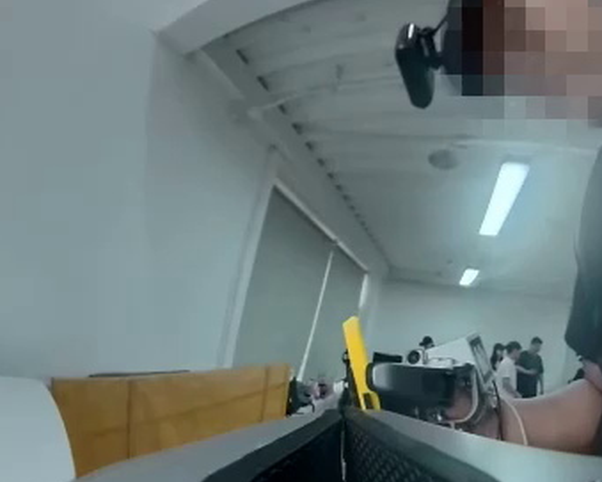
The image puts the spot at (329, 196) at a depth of 9.1 feet.
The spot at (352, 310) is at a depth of 13.9 feet.
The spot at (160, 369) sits 4.3 feet from the camera.
